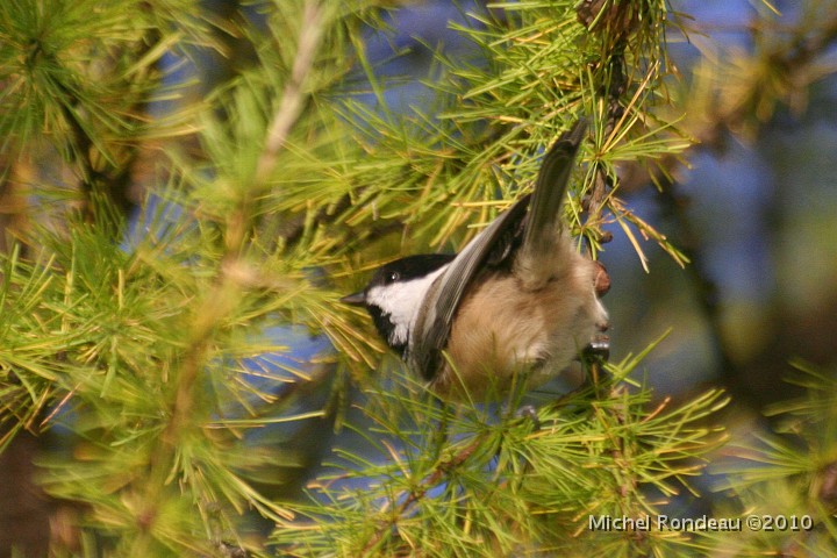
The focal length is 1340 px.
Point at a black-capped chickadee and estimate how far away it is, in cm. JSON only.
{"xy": [496, 295], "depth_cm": 40.0}
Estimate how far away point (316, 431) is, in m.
0.47
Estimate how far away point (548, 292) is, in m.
0.39
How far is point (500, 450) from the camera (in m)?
0.32
